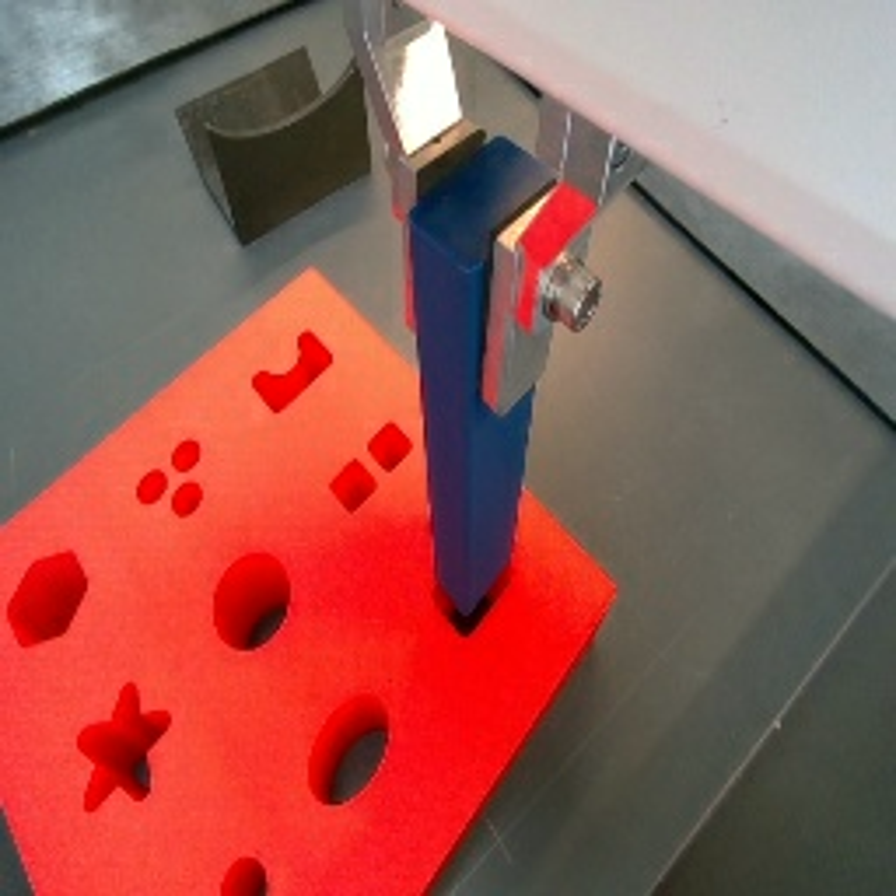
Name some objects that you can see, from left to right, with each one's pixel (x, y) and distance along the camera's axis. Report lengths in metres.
red shape sorter board: [232, 663]; 0.238 m
gray metal curved block: [267, 145]; 0.392 m

